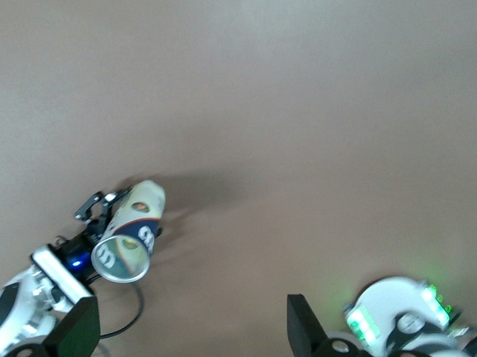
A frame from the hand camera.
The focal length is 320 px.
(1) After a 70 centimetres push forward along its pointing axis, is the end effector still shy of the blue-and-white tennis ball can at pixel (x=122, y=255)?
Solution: no
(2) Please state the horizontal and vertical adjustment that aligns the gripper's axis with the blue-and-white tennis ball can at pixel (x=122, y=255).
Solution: It's 11.9 centimetres left and 7.6 centimetres down.
